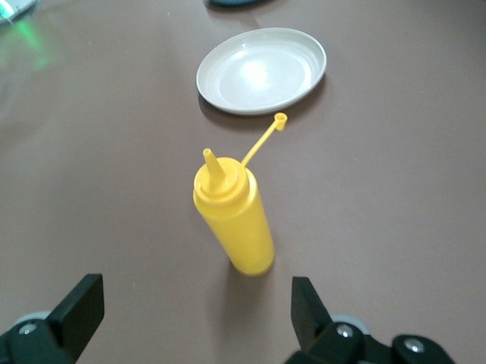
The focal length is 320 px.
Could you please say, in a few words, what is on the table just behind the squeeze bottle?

A white plate

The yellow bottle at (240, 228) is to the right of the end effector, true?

yes

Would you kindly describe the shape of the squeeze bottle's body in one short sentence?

The bottle's body is roughly cylindrical.

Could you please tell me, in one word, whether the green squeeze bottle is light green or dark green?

Yellow

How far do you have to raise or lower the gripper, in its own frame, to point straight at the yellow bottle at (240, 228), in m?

up 0.005 m

